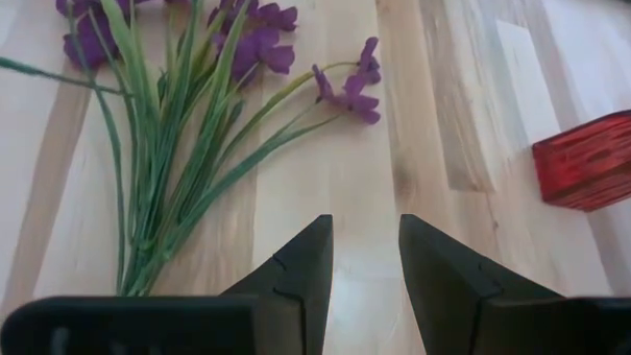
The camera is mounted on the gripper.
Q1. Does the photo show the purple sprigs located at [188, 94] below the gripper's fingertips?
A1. No.

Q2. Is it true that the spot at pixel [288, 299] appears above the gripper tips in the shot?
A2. No.

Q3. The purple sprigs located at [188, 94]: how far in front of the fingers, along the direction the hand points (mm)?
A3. The purple sprigs located at [188, 94] is 99 mm ahead.

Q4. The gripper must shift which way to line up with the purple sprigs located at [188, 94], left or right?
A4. Left.

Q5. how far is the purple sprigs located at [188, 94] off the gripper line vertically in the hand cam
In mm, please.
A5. I'd say 27 mm up.

